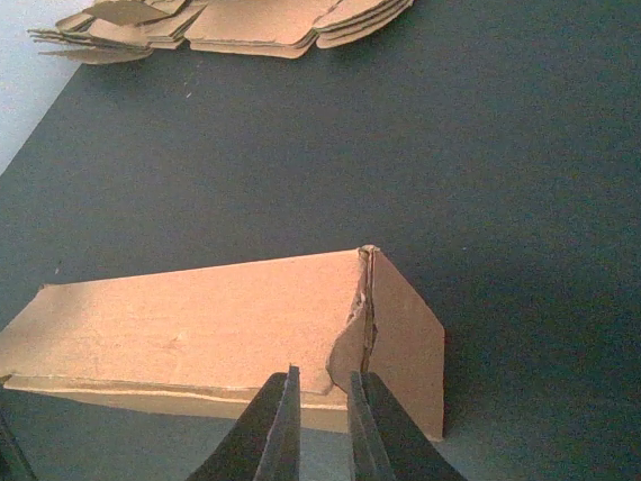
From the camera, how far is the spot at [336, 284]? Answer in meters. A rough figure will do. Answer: 0.14 m.
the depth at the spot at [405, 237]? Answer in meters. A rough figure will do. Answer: 0.24 m.
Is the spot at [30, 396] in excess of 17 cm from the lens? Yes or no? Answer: Yes.
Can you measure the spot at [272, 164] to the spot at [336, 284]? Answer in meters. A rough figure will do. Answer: 0.19 m.
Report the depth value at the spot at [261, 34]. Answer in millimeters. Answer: 367 mm.
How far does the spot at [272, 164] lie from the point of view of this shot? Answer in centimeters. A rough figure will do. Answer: 31 cm.
